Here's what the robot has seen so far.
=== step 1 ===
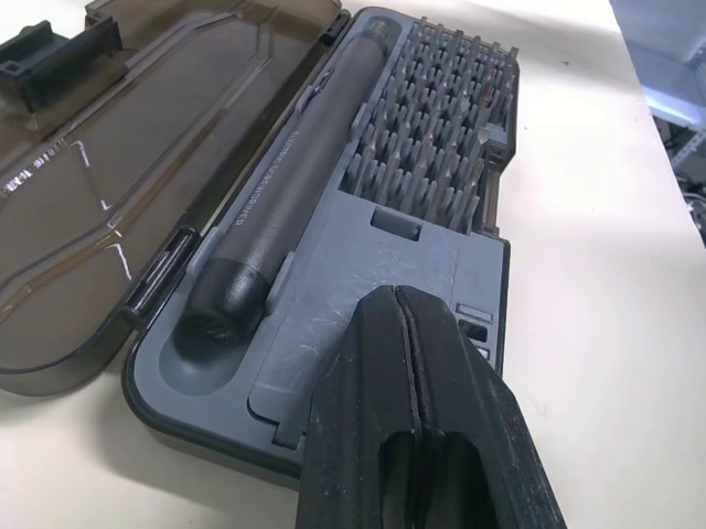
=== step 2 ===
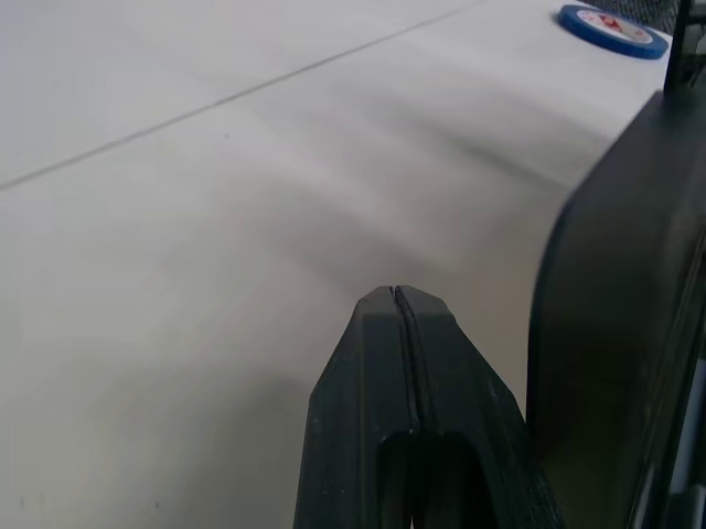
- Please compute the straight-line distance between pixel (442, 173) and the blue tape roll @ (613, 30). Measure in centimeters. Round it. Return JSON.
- {"estimate_cm": 39}
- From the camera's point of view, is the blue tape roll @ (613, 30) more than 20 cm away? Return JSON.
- {"estimate": true}
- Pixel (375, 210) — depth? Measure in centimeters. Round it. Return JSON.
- {"estimate_cm": 18}
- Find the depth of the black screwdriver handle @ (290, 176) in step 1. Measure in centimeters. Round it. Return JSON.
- {"estimate_cm": 12}
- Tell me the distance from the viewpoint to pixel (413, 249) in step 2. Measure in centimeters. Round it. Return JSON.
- {"estimate_cm": 16}
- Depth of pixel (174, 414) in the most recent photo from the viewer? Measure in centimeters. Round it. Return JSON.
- {"estimate_cm": 11}
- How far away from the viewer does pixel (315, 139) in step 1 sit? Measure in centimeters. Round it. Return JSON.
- {"estimate_cm": 13}
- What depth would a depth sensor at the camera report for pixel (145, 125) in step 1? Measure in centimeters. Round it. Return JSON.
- {"estimate_cm": 14}
